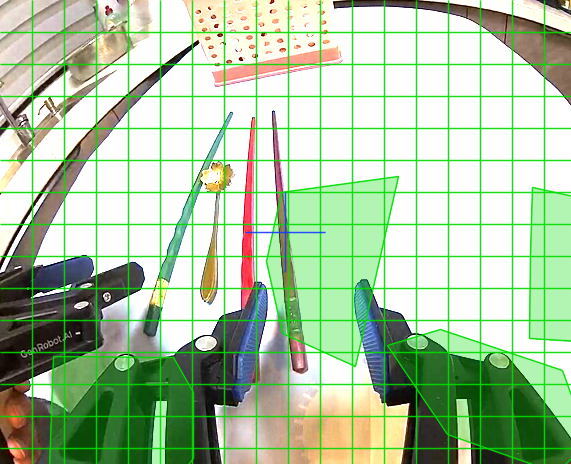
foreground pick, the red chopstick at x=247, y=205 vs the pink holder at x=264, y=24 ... the red chopstick
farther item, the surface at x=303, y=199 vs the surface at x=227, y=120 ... the surface at x=227, y=120
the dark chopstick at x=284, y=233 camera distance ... 178 millimetres
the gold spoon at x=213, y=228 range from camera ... 197 millimetres
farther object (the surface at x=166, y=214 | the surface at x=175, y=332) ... the surface at x=166, y=214
